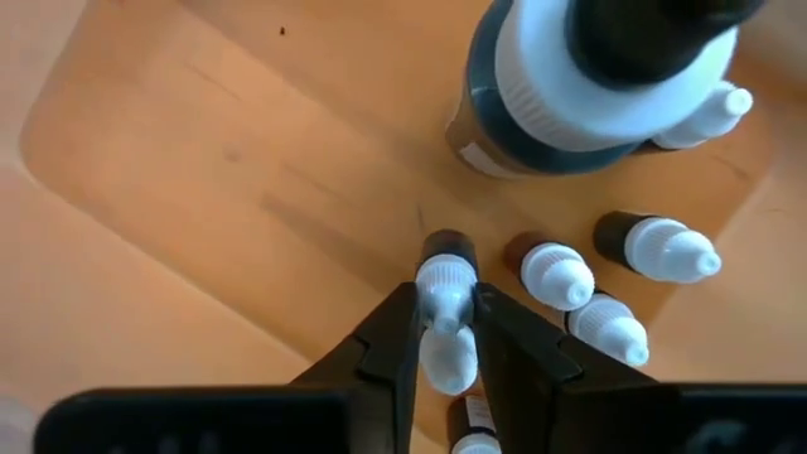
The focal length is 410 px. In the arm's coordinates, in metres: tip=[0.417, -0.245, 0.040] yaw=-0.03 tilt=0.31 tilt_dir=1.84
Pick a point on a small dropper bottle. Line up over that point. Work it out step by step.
Small dropper bottle: pixel (444, 280)
Where the gripper would land: (449, 296)
Offset right in the image ≈ -0.002 m
Offset up in the image ≈ 0.005 m
Image right, in the arm's axes = (cos(yaw), sin(yaw)) = (cos(-0.03), sin(-0.03)) = (1.000, -0.030)
Image up, in the arm's axes = (-sin(yaw), cos(yaw)) = (0.030, 1.000)
Move = offset right × image right + offset up × image up = -0.002 × (1.000, -0.030) + 0.005 × (0.030, 1.000) = (-0.002, 0.005) m
Target = tip + move = (0.417, -0.245) + (-0.002, 0.005) = (0.415, -0.240) m
Length of the move = √((-0.002)² + 0.005²) = 0.005 m
Lined up to begin with (within 0.02 m)? 0.005 < 0.02, so yes
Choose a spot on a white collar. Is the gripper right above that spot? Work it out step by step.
White collar: pixel (555, 100)
Where the gripper would land: (449, 296)
Offset right in the image ≈ 0.013 m
Offset up in the image ≈ 0.039 m
Image right, in the arm's axes = (cos(yaw), sin(yaw)) = (cos(-0.03), sin(-0.03)) = (1.000, -0.030)
Image up, in the arm's axes = (-sin(yaw), cos(yaw)) = (0.030, 1.000)
Move = offset right × image right + offset up × image up = 0.013 × (1.000, -0.030) + 0.039 × (0.030, 1.000) = (0.014, 0.039) m
Target = tip + move = (0.417, -0.245) + (0.014, 0.039) = (0.431, -0.206) m
Length of the move = √(0.014² + 0.039²) = 0.041 m
Lined up (within 0.02 m)? 0.041 ≥ 0.02, so no
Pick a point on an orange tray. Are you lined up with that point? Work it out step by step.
Orange tray: pixel (163, 150)
Where the gripper would land: (449, 296)
Offset right in the image ≈ -0.106 m
Offset up in the image ≈ 0.045 m
Image right, in the arm's axes = (cos(yaw), sin(yaw)) = (cos(-0.03), sin(-0.03)) = (1.000, -0.030)
Image up, in the arm's axes = (-sin(yaw), cos(yaw)) = (0.030, 1.000)
Move = offset right × image right + offset up × image up = -0.106 × (1.000, -0.030) + 0.045 × (0.030, 1.000) = (-0.105, 0.048) m
Target = tip + move = (0.417, -0.245) + (-0.105, 0.048) = (0.312, -0.197) m
Length of the move = √((-0.105)² + 0.048²) = 0.115 m
Lined up (within 0.02 m)? 0.115 ≥ 0.02, so no
